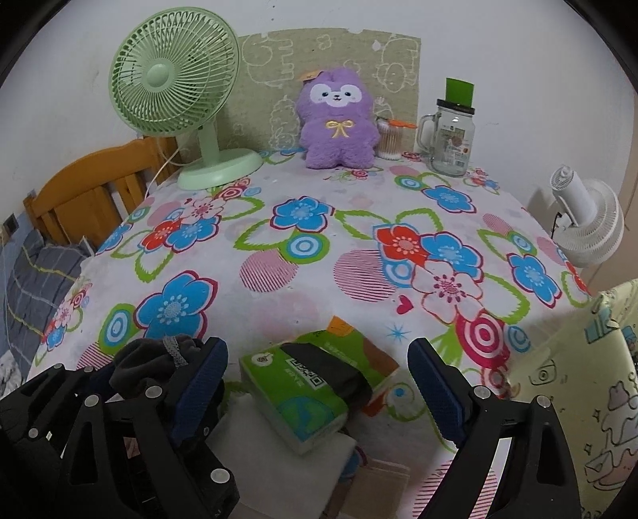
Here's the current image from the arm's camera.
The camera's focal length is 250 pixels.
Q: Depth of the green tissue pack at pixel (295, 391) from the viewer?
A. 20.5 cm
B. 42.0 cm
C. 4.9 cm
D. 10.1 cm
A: D. 10.1 cm
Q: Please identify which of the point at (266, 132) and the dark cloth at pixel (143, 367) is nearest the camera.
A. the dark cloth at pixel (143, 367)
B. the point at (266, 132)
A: A. the dark cloth at pixel (143, 367)
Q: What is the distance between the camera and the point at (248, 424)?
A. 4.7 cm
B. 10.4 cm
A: B. 10.4 cm
